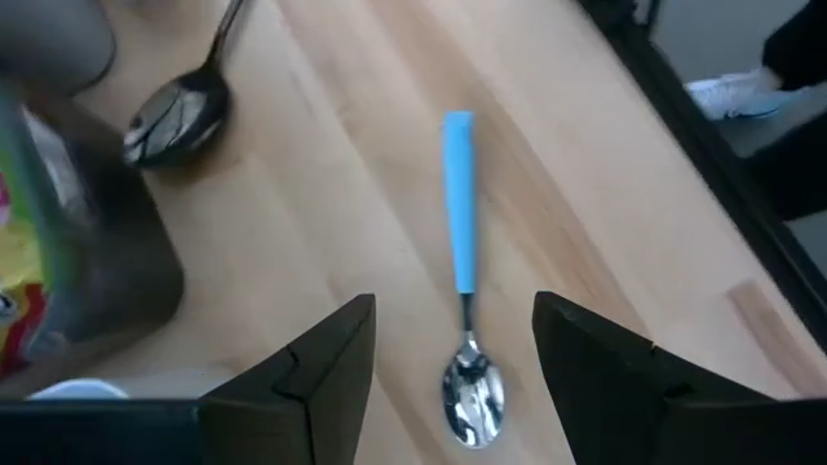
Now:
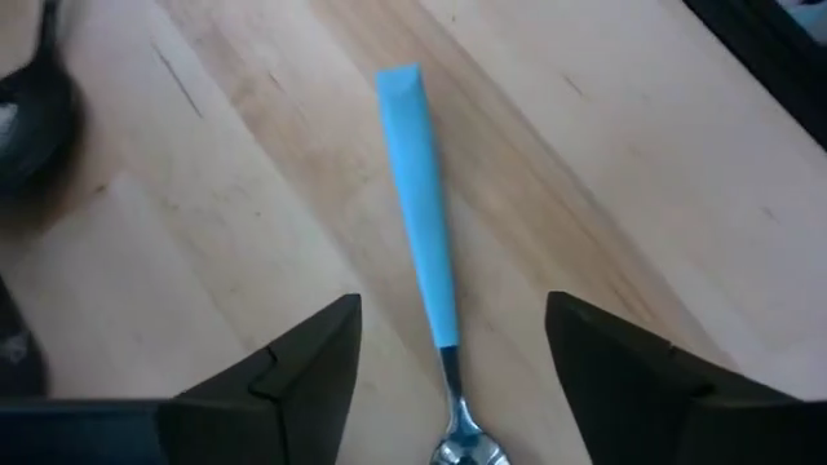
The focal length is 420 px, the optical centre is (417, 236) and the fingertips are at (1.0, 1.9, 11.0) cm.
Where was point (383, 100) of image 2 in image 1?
[447, 134]
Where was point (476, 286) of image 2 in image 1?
[487, 257]
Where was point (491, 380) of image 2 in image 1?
[491, 318]
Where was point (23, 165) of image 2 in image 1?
[194, 144]
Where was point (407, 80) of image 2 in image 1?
[462, 120]
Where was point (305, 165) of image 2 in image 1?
[381, 162]
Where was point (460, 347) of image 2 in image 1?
[473, 295]
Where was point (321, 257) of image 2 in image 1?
[384, 225]
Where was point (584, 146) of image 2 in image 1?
[572, 174]
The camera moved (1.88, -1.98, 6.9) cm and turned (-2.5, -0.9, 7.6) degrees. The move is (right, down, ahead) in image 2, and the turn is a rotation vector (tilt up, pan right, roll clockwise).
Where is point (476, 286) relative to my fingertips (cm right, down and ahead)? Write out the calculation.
Same point in image 1: (487, 257)
Lens distortion: small
With the camera's turn undone = (487, 257) rotated by (2.5, 0.9, -7.6) degrees = (495, 229)
Disparity in y = 229 - 286 = -57 px
Pixels from centre = 229 - 236 = -7 px
Depth = (focal length * move down - pixels from centre * move ahead) / disparity = (420 * (-1.98) - (-7) * 6.9) / (-57) = (-831.6 - (-48.3)) / (-57) = -783.3 / (-57) = 13.7 cm
Right of the camera = (x - centre x) * depth / focal length = (476 - 417) * 13.7 / 420 = 1.9 cm
Down from the camera = (y - centre y) * depth / focal length = (286 - 236) * 13.7 / 420 = 1.6 cm
Offset = (right, down, depth) - fingertips = (1.9, 1.6, 13.7) - (1.0, 1.9, 11.0) = (0.9, -0.3, 2.7) cm
Would closing now pinch that exact spot? no
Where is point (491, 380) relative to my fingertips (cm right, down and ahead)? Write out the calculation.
Same point in image 1: (491, 318)
Lens distortion: small
With the camera's turn undone = (491, 318) rotated by (2.5, 0.9, -7.6) degrees = (506, 289)
Disparity in y = 289 - 380 = -91 px
Pixels from centre = 289 - 236 = 53 px
Depth = (focal length * move down - pixels from centre * move ahead) / disparity = (420 * (-1.98) - 53 * 6.9) / (-91) = (-831.6 - 365.7) / (-91) = -1197.3 / (-91) = 13.2 cm
Right of the camera = (x - centre x) * depth / focal length = (491 - 417) * 13.2 / 420 = 2.3 cm
Down from the camera = (y - centre y) * depth / focal length = (380 - 236) * 13.2 / 420 = 4.5 cm
Offset = (right, down, depth) - fingertips = (2.3, 4.5, 13.2) - (1.0, 1.9, 11.0) = (1.3, 2.6, 2.2) cm
Would closing now pinch that exact spot? no
